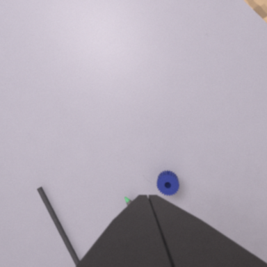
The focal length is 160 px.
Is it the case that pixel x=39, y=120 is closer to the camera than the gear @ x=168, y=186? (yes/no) no
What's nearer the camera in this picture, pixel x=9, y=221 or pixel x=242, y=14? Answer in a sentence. Depth-wise, of pixel x=9, y=221 and pixel x=242, y=14, the nearer is pixel x=242, y=14.
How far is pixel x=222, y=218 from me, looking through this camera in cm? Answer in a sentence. The distance from the camera to pixel x=222, y=218 is 16.2 cm.
